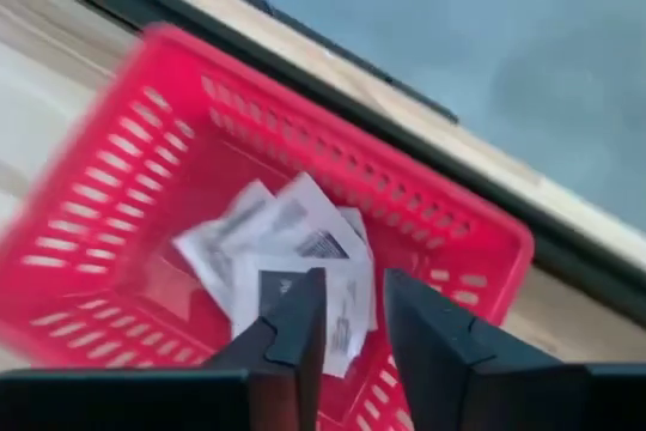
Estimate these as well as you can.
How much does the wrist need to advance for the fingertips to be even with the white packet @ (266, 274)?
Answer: 5 cm
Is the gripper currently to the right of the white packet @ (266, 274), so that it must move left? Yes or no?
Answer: yes
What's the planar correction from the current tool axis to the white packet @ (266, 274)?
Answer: 3 cm left; 3 cm down
